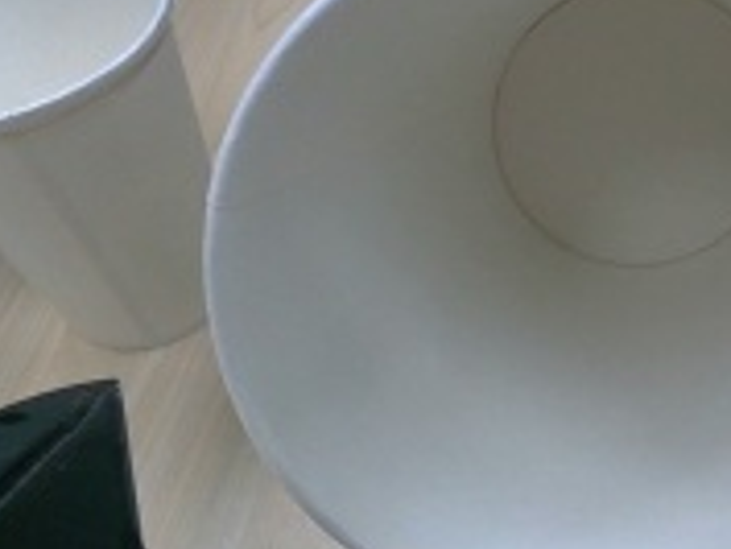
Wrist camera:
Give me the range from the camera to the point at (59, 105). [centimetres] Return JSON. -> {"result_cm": 20.6}
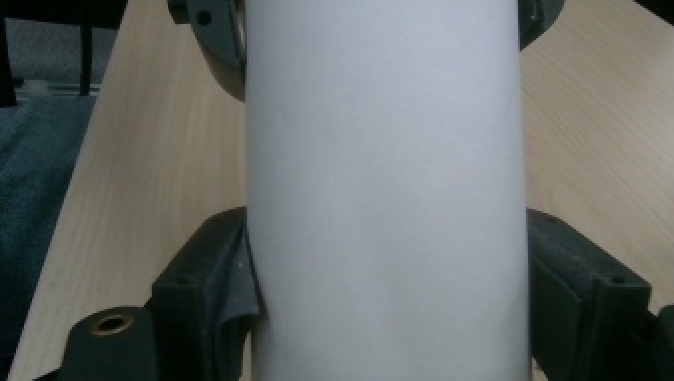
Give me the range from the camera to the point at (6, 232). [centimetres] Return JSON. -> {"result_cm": 24.5}
